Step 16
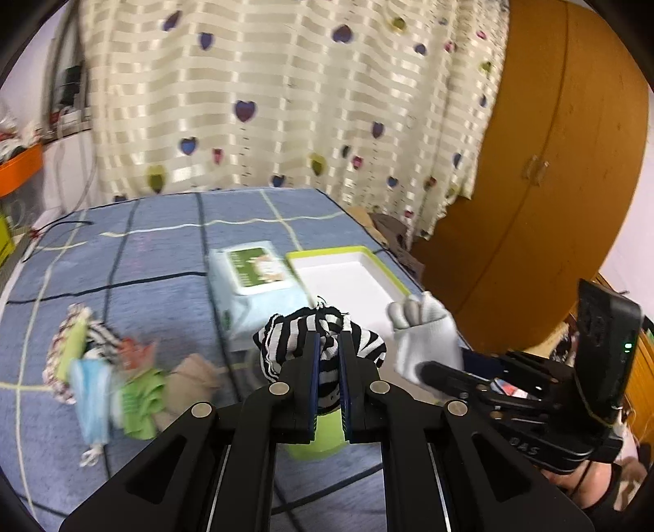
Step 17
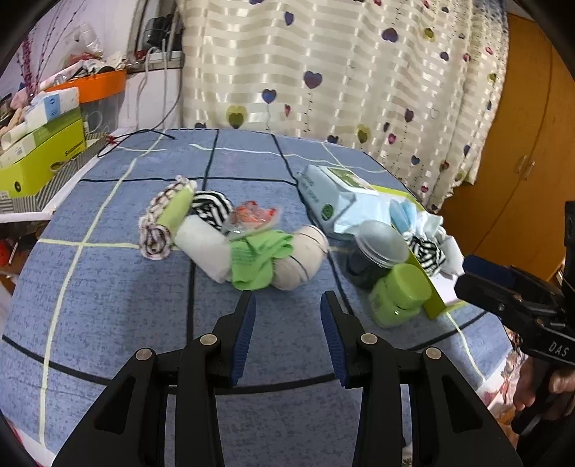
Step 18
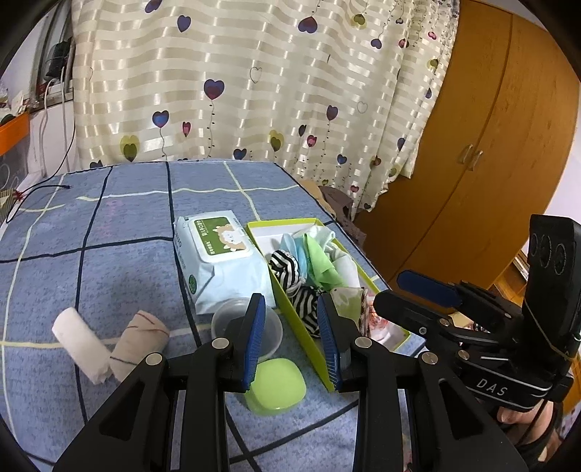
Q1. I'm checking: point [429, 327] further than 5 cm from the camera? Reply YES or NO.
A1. YES

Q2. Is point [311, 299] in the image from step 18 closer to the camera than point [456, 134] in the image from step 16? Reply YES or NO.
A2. YES

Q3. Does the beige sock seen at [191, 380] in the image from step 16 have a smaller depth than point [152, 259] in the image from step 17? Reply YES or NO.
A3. YES

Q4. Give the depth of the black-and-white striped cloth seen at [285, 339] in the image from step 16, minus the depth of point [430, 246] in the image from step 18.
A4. -75.6 cm

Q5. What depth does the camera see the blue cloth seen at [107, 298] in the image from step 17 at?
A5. 16.3 cm

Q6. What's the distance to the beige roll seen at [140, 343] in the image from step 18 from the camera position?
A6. 15.9 cm

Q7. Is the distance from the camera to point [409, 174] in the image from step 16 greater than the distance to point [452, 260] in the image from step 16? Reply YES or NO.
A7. NO

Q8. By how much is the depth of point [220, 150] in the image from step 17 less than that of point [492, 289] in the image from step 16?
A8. 42.5 cm

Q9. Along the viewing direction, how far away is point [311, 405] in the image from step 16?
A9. 7.3 cm

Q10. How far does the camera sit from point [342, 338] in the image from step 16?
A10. 11.2 cm

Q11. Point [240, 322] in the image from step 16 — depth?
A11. 24.0 cm

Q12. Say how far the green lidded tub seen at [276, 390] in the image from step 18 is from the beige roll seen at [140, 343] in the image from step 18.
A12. 13.2 cm

